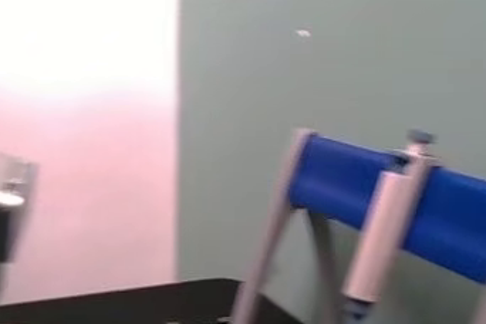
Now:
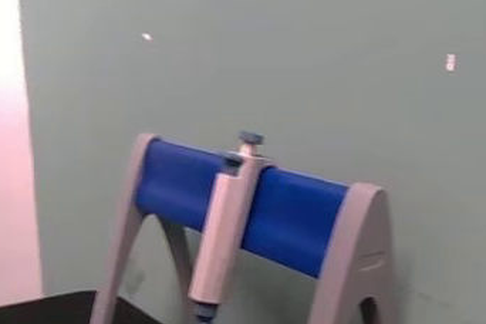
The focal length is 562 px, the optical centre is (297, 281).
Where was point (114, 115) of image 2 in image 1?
[263, 110]
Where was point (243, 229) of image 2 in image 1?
[407, 229]
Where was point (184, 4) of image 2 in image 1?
[345, 2]
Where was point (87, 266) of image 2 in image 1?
[225, 255]
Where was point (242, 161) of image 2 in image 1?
[411, 160]
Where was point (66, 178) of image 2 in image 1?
[209, 169]
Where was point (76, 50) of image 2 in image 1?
[230, 47]
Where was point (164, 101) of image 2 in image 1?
[316, 98]
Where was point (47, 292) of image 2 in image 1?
[180, 276]
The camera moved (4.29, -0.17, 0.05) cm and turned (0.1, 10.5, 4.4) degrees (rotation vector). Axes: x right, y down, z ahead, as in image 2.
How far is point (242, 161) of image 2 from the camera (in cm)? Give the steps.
In image 1: (411, 160)
Lens distortion: small
Without the rotation = (411, 160) rotated by (-0.1, -10.5, -4.4) degrees = (297, 159)
Disparity in x = 297 − 242 = 55 px
Pixels from centre = 297 − 297 = 0 px
Depth = (focal length × move right − pixels from centre × move ahead) ÷ disparity = (562 × 4.29 − 0 × 0.05) ÷ 55 = (2410.98 − 0) ÷ 55 = 2410.98 ÷ 55 = 43.8 cm
